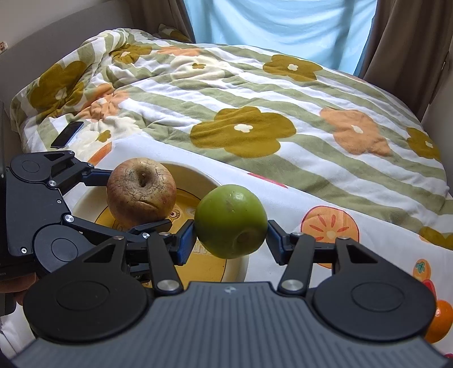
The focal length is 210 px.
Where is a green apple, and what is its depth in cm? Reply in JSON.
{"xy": [230, 216], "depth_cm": 11.7}
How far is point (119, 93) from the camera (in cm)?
76.6
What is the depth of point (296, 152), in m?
0.542
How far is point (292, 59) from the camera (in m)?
0.944
